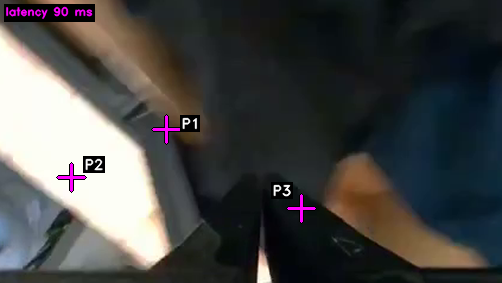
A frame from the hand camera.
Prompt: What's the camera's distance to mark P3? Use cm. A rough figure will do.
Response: 8 centimeters

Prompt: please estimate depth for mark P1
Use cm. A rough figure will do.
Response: 16 centimeters

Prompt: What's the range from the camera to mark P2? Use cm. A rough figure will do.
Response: 30 centimeters

